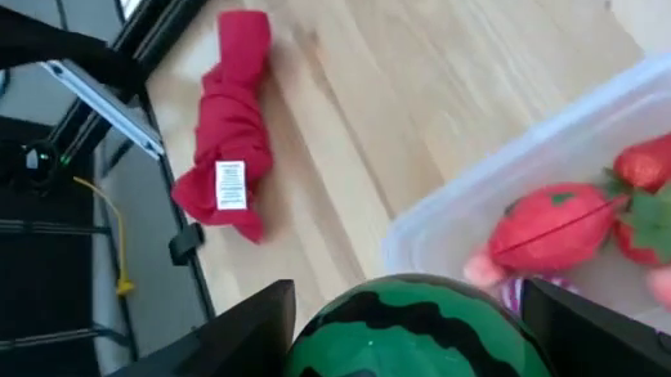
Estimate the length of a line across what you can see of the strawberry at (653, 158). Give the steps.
True size ≈ 2.5 cm
Endpoints: (647, 140), (663, 185)
Size in the image = √((663 − 647)² + (185 − 140)²) = 48 px
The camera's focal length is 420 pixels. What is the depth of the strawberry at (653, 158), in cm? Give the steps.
Depth = focal length × true size ÷ size in the image = 420 × 2.5 ÷ 48 = 21.9 cm
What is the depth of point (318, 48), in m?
0.377
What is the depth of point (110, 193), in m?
2.184
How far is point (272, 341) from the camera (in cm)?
8.6
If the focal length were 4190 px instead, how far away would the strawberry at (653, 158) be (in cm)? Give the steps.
Depth = focal length × true size ÷ size in the image = 4190 × 2.5 ÷ 48 = 218.2 cm
